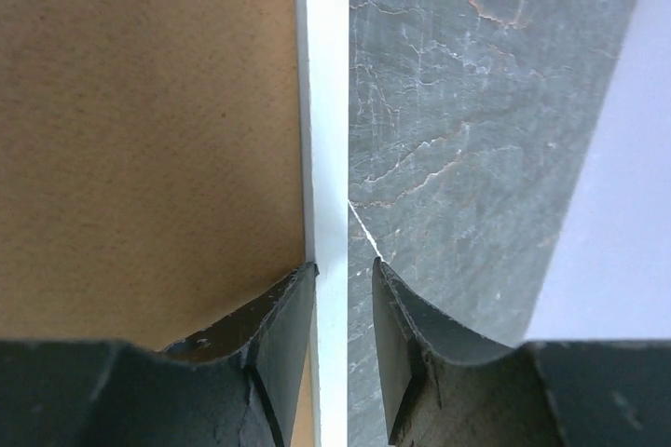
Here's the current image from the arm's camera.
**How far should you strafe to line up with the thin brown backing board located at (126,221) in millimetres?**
53 left

